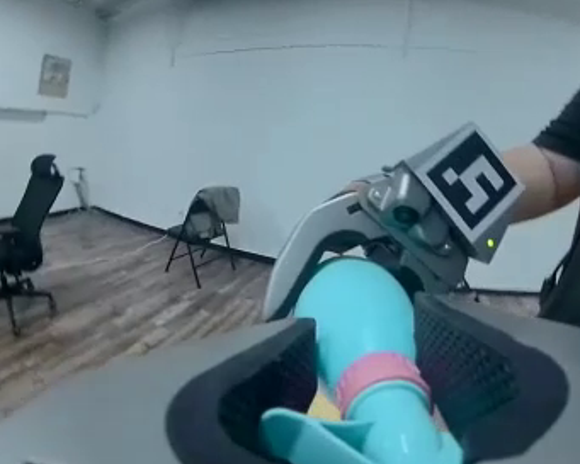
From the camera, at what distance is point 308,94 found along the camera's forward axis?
2.272 meters

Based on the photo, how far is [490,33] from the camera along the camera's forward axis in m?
1.378

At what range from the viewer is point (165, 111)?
3060 millimetres

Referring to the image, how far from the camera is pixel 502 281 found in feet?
6.604

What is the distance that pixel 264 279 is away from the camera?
264.4 cm

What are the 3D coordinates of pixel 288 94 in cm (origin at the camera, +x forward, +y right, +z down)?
(235.5, -7.2, -135.6)

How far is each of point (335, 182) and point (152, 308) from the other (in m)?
1.914

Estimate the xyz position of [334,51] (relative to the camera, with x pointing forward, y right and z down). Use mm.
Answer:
(2049, 340, -1714)

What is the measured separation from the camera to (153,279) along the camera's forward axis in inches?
97.93

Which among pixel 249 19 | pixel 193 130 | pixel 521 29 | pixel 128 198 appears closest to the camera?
pixel 521 29

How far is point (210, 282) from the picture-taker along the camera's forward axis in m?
2.537

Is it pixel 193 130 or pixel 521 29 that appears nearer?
pixel 521 29

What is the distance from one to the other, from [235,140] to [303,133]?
31.44 inches

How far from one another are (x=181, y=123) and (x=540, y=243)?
4215mm

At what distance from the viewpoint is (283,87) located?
235.7 centimetres

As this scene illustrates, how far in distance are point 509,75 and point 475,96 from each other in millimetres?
411

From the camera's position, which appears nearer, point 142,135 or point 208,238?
point 208,238

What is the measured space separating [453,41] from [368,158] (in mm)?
1404

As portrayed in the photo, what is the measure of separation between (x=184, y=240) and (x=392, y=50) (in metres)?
2.634

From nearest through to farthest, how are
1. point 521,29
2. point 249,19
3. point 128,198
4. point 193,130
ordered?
point 521,29 < point 249,19 < point 193,130 < point 128,198

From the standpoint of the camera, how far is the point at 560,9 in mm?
931

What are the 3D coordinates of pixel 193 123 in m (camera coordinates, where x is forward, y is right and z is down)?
(2.920, -1.203, -1.230)
